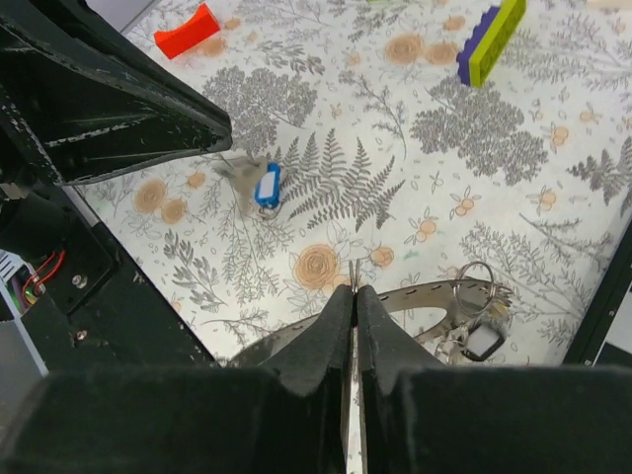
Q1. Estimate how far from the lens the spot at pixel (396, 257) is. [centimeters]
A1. 34 centimeters

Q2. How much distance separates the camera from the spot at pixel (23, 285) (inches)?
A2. 19 inches

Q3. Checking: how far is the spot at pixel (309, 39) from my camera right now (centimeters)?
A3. 48 centimeters

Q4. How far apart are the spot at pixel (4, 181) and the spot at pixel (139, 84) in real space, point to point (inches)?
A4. 3 inches

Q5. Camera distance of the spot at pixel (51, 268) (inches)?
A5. 18 inches

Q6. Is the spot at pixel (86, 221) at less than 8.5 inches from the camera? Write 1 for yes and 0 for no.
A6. 0

